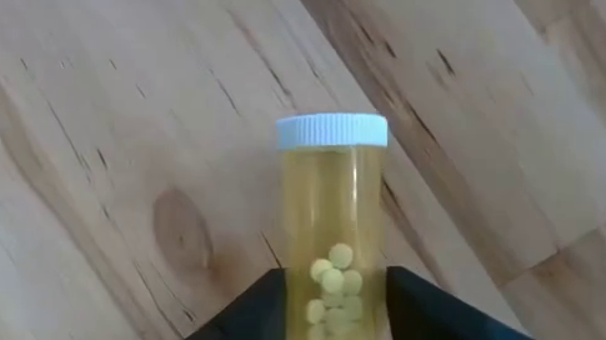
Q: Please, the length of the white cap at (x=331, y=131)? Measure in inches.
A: About 1.0in.
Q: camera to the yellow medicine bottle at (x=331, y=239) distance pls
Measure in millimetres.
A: About 92mm.
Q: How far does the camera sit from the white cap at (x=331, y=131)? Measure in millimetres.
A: About 86mm.
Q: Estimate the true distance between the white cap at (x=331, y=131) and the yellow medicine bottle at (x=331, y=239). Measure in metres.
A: About 0.024m.
